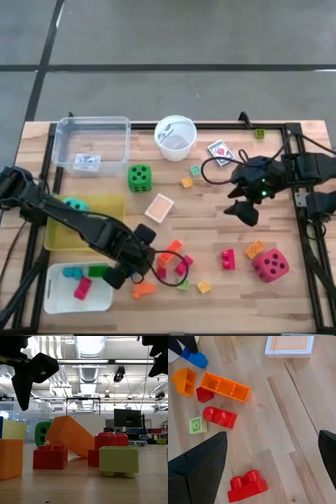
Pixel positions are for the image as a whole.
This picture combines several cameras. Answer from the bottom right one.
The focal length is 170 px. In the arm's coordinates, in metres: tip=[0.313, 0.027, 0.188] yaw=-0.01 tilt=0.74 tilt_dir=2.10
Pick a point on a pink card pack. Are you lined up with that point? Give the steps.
Pink card pack: at (290, 339)
Going straight down, the gripper lands at: (316, 450)
Offset right in the picture ≈ -0.027 m
Offset up in the picture ≈ 0.207 m
Picture right, in the arm's axes = (cos(yaw), sin(yaw)) = (cos(-0.01), sin(-0.01)) = (1.000, -0.010)
Picture up, in the arm's axes = (-sin(yaw), cos(yaw)) = (0.010, 1.000)
Move = offset right × picture right + offset up × picture up = -0.027 × (1.000, -0.010) + 0.207 × (0.010, 1.000) = (-0.025, 0.207) m
New position = tip + move = (0.313, 0.027) + (-0.025, 0.207) = (0.288, 0.234) m
Distance to move = √((-0.025)² + 0.207²) = 0.209 m
Lined up (within 0.02 m)? 0.209 ≥ 0.02, so no
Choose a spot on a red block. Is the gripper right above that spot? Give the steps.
Red block: at (247, 486)
Going straight down, the gripper lands at: (316, 450)
Offset right in the picture ≈ -0.111 m
Offset up in the picture ≈ -0.058 m
Picture right, in the arm's axes = (cos(yaw), sin(yaw)) = (cos(-0.01), sin(-0.01)) = (1.000, -0.010)
Picture up, in the arm's axes = (-sin(yaw), cos(yaw)) = (0.010, 1.000)
Move = offset right × picture right + offset up × picture up = -0.111 × (1.000, -0.010) + (-0.058) × (0.010, 1.000) = (-0.112, -0.057) m
New position = tip + move = (0.313, 0.027) + (-0.112, -0.057) = (0.201, -0.030) m
Distance to move = √((-0.112)² + (-0.057)²) = 0.126 m
Lined up (within 0.02 m)? 0.126 ≥ 0.02, so no
